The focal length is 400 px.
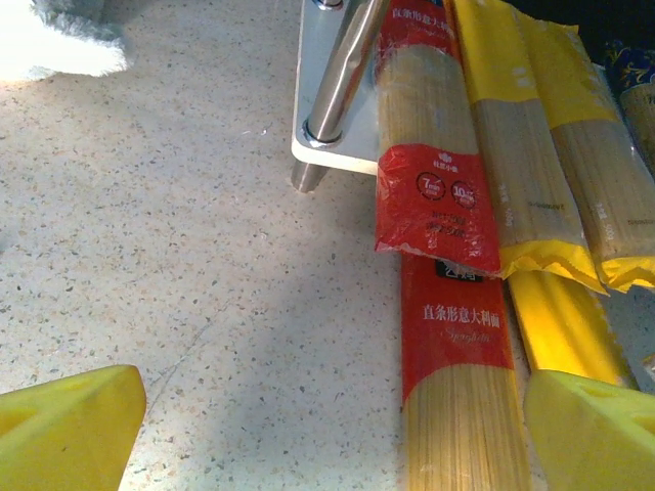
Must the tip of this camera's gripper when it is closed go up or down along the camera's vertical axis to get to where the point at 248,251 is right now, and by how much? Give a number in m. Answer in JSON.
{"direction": "up", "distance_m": 0.030}

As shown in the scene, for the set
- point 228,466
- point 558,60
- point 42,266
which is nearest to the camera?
point 228,466

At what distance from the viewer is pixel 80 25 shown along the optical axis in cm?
27.2

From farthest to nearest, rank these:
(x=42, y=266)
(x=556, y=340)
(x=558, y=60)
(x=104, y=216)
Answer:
1. (x=558, y=60)
2. (x=556, y=340)
3. (x=104, y=216)
4. (x=42, y=266)

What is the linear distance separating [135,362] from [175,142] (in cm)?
17.8

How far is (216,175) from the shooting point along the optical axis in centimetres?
32.6

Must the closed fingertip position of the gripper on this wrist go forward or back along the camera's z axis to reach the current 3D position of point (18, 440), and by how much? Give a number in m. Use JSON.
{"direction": "back", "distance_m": 0.033}

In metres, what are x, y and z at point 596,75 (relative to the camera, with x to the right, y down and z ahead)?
(0.261, -0.165, 0.382)

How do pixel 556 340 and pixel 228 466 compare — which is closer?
pixel 228 466

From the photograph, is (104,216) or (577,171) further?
(577,171)

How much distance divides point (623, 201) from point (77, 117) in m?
0.435

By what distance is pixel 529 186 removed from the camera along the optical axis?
282 millimetres

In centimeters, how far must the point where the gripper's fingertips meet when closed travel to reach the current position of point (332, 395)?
19.4

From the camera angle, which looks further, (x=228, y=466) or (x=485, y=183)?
(x=485, y=183)

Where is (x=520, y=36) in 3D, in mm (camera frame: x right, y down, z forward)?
(176, -190, 360)

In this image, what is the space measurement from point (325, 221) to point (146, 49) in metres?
0.233

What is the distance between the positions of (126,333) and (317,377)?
0.426ft

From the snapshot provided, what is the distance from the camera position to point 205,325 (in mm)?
272

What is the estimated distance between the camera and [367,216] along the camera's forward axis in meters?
0.350

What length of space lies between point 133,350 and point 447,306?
0.724 feet

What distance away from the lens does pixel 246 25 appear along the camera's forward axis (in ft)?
1.360

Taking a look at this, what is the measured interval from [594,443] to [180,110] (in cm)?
36.0

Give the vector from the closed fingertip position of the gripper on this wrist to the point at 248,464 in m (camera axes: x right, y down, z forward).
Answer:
(-0.050, 0.101, 0.149)

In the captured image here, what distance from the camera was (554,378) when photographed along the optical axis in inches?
3.24

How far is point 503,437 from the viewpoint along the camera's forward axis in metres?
0.265

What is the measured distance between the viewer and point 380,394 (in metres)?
0.283

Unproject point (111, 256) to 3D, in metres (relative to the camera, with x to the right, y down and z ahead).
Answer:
(-0.150, 0.008, 0.275)
